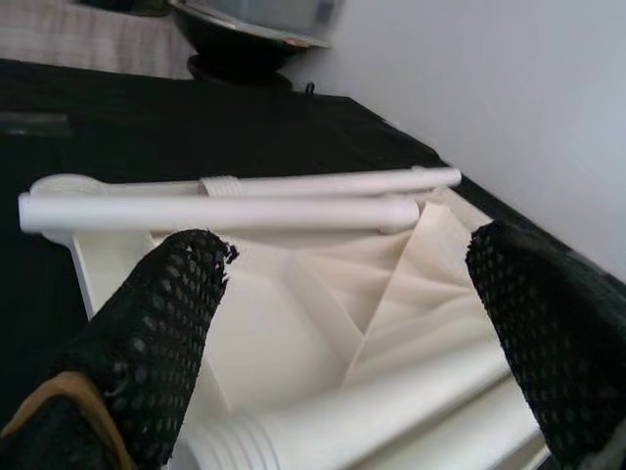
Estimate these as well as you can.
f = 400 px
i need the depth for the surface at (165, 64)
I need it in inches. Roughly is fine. 39in
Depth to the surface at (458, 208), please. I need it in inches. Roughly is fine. 20in
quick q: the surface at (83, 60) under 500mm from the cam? no
